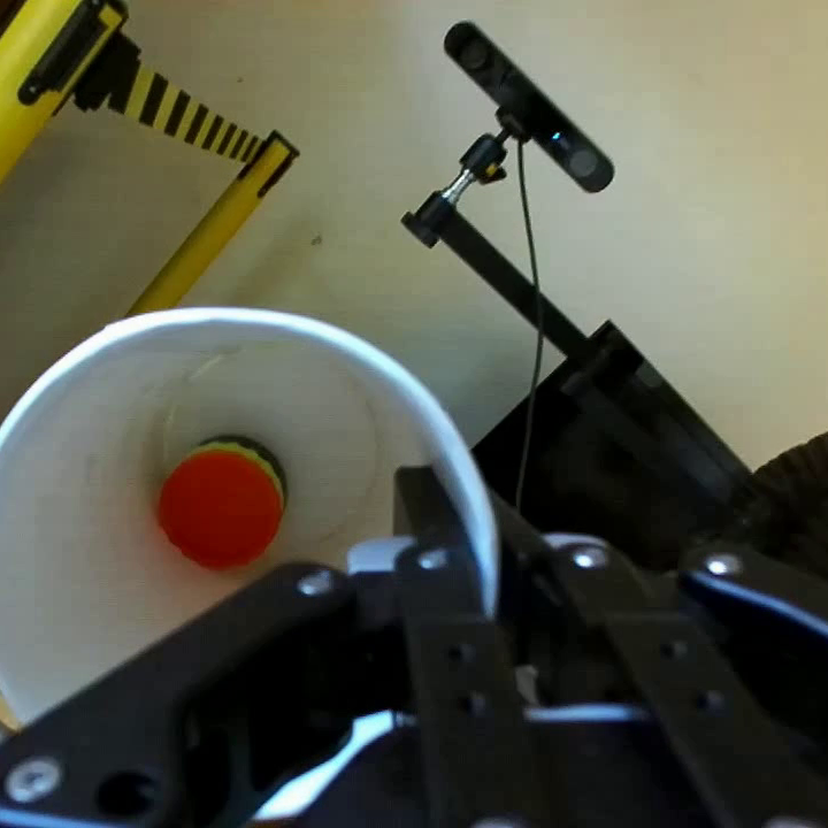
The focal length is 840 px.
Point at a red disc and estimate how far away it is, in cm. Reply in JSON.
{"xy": [223, 492], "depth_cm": 22.1}
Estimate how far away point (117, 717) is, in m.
0.094
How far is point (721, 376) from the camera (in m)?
2.051
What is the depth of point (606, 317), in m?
2.047
